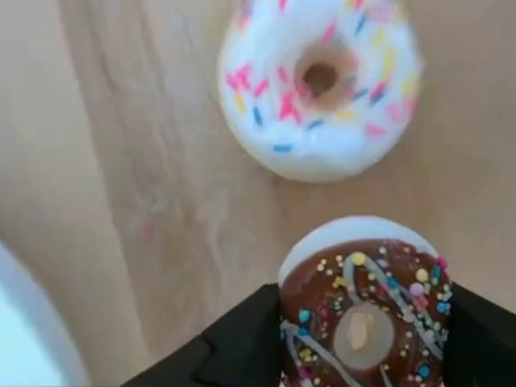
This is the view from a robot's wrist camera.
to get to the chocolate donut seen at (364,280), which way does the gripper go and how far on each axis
You'd move 0.0 cm right, 1.5 cm up and 2.2 cm back.
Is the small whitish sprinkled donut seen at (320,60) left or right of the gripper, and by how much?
0.9 cm left, approximately.
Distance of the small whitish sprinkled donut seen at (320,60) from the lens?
About 9.9 cm from the camera.
